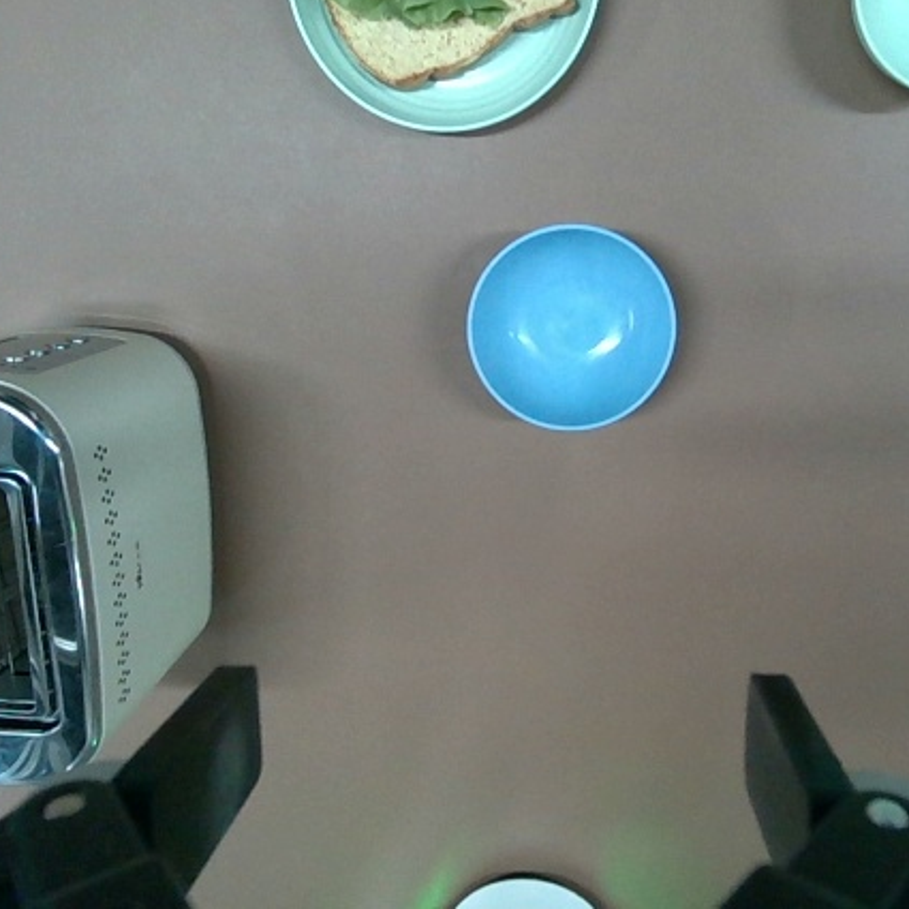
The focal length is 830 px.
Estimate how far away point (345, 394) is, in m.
0.611
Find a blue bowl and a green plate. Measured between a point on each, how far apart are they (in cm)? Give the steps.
Blue bowl: at (572, 309), depth ≈ 58.3 cm
Green plate: at (522, 69), depth ≈ 54.3 cm
Offset across the image ≈ 15.7 cm
Depth offset = 58.3 - 54.3 = 4.0 cm
Distance = √(offset across the image² + depth offset²) = √(15.7² + 4.0²) = 16.2 cm
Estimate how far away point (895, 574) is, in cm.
62.8
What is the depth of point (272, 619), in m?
0.656
